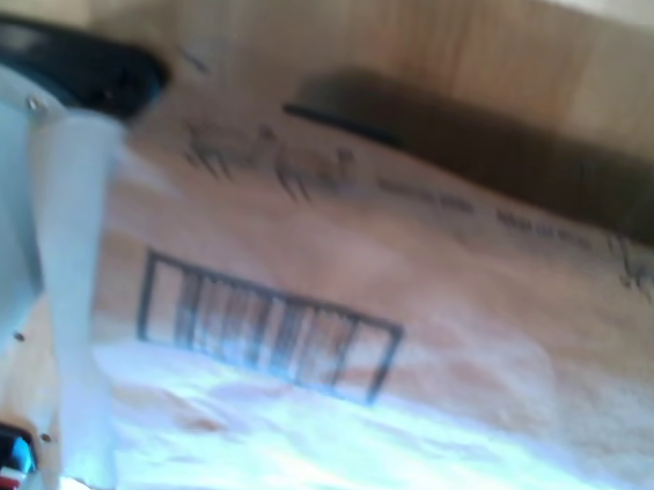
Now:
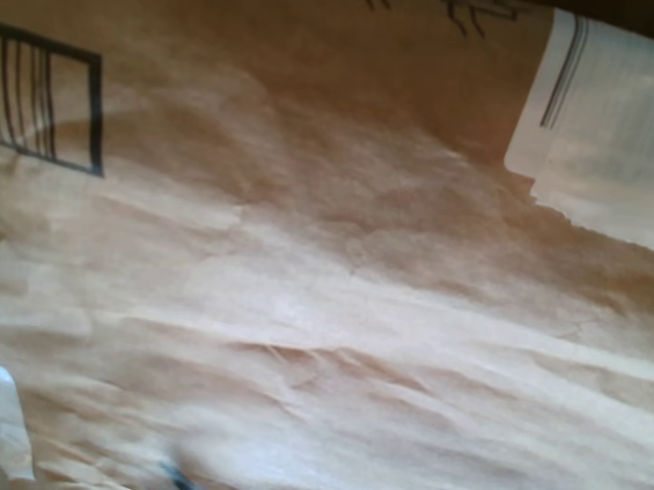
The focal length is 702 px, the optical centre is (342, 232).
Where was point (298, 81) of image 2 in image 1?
[578, 350]
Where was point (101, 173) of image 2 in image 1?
[370, 404]
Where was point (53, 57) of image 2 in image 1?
[360, 324]
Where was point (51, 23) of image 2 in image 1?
[366, 302]
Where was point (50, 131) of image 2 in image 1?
[335, 373]
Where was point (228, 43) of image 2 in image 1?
[523, 322]
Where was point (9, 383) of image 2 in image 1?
out of view
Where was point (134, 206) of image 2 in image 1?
[386, 423]
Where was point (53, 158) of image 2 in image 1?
[331, 392]
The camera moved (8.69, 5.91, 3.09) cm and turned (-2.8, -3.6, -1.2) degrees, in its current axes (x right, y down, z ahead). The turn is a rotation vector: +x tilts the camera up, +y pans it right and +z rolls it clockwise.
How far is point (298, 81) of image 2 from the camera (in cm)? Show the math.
Same point in image 1: (578, 350)
Lens distortion: small
Corrected for the turn = (578, 350) rotated by (2.8, 3.6, 1.2) degrees = (624, 323)
Parallax in x = 624 - 298 = 326 px
Pixels from centre = 624 - 342 = 282 px
Depth = (focal length * move right - pixels from centre * move ahead) / parallax = (702 * 8.69 - 282 * 3.09) / 326 = (6100.38 - 871.38) / 326 = 5229 / 326 = 16.0 cm
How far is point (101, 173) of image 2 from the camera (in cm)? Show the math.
Same point in image 1: (370, 404)
Lens distortion: small
Corrected for the turn = (370, 404) rotated by (2.8, 3.6, 1.2) degrees = (411, 370)
Parallax in x = 411 - 101 = 310 px
Pixels from centre = 411 - 342 = 69 px
Depth = (focal length * move right - pixels from centre * move ahead) / parallax = (702 * 8.69 - 69 * 3.09) / 310 = (6100.38 - 213.21) / 310 = 5887.17 / 310 = 19.0 cm
